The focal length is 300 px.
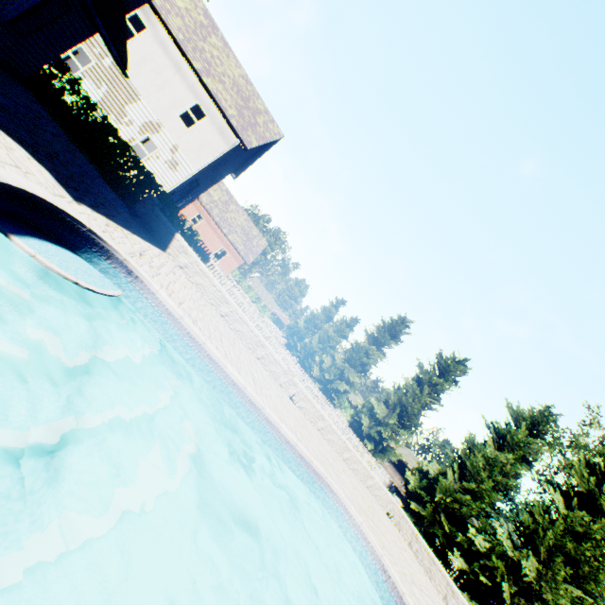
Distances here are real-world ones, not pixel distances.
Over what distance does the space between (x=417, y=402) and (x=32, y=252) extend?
79.6 feet

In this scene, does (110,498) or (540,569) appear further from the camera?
(540,569)

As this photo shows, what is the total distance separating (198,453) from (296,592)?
4.96 m

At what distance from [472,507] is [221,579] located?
1715 cm

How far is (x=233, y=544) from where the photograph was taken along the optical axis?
760 centimetres

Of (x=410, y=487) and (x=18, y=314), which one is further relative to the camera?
(x=410, y=487)

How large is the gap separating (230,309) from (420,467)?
57.0ft

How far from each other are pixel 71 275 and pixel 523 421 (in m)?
24.2

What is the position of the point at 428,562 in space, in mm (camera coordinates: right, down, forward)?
(6033, 12450, 14461)

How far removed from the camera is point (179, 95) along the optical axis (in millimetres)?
17797

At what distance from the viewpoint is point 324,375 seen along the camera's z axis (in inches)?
1271

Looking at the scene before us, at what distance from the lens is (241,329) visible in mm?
12922

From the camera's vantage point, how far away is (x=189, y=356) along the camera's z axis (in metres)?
7.63

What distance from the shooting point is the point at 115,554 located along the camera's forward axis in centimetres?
481

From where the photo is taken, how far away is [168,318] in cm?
730

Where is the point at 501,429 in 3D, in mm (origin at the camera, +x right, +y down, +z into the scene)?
(12632, 8071, 19203)

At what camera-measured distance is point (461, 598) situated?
12.8 meters

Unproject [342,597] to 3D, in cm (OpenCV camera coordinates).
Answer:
(115, 848, 869)

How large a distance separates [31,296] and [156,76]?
1855 cm

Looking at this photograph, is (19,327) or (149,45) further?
(149,45)

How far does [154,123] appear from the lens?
698 inches

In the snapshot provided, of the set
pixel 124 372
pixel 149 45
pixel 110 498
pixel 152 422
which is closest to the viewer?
pixel 110 498

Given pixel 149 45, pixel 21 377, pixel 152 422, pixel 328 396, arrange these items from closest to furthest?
pixel 21 377, pixel 152 422, pixel 149 45, pixel 328 396
